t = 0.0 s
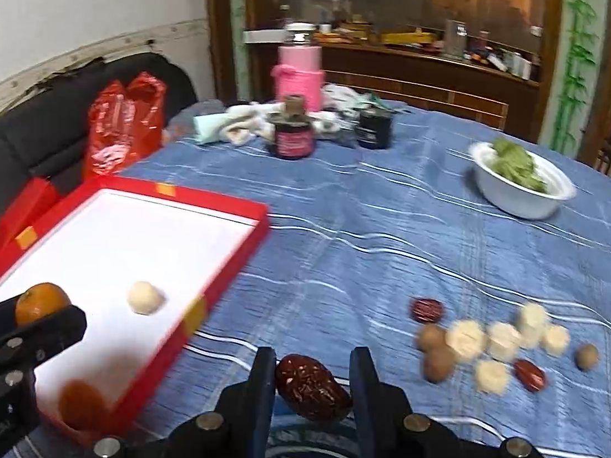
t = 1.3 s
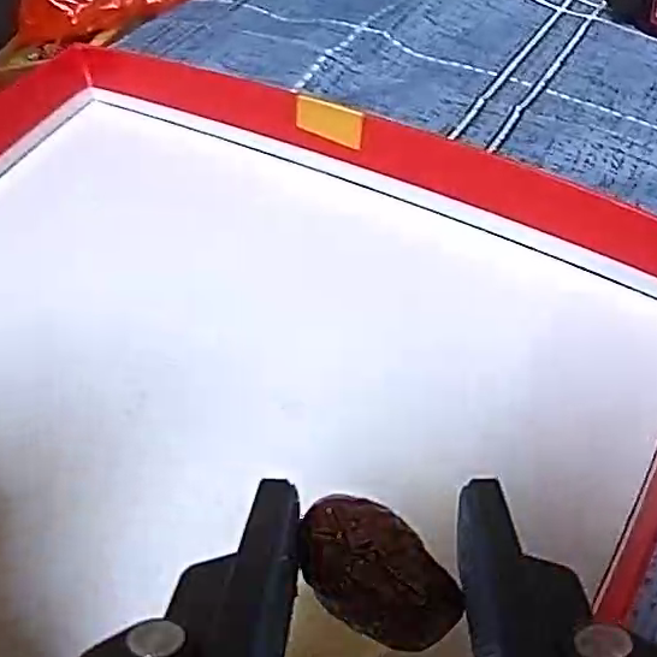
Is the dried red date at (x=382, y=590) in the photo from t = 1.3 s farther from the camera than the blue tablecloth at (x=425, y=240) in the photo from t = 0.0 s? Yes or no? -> No
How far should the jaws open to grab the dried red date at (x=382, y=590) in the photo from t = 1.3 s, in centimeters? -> 1.9
